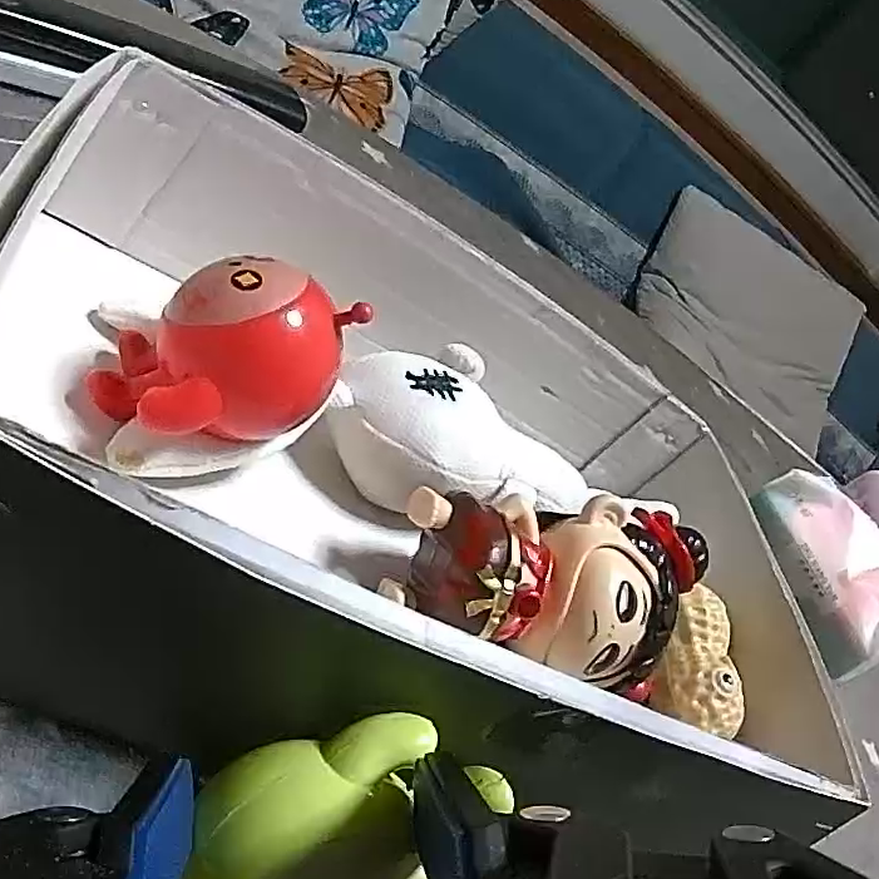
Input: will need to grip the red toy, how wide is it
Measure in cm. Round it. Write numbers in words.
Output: Five centimetres
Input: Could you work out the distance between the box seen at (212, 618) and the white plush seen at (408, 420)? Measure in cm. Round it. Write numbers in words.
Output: Thirteen centimetres
